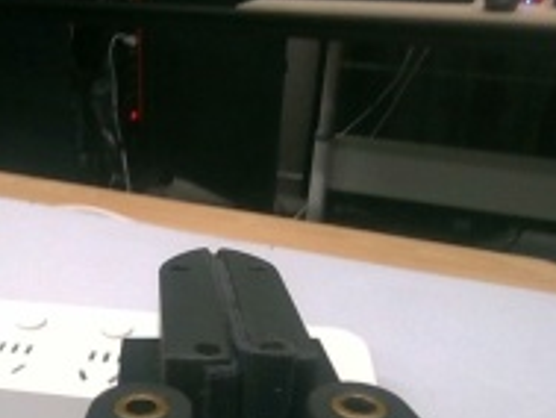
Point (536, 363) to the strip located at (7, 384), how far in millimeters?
Around 267 millimeters.
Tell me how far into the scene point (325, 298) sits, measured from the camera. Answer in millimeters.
Around 399 millimeters.
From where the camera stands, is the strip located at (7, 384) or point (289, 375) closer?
Point (289, 375).
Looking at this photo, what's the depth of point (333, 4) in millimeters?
Around 1367 millimeters.
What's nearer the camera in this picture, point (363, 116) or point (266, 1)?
Point (266, 1).
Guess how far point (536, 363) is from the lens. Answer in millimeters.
Around 359 millimeters.
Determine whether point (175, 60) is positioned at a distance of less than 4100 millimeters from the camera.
Yes.
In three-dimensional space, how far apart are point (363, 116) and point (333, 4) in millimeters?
Around 813 millimeters.
